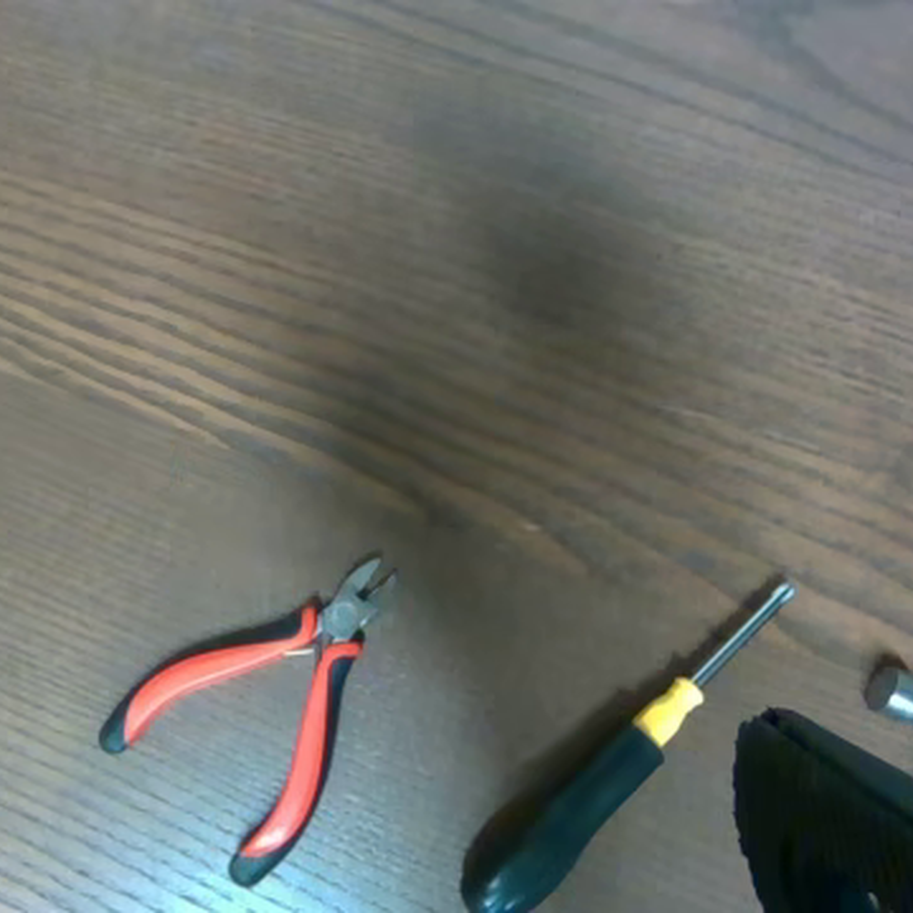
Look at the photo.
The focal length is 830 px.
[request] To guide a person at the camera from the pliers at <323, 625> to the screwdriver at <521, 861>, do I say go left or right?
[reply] right
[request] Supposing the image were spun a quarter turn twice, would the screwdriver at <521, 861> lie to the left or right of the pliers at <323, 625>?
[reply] left
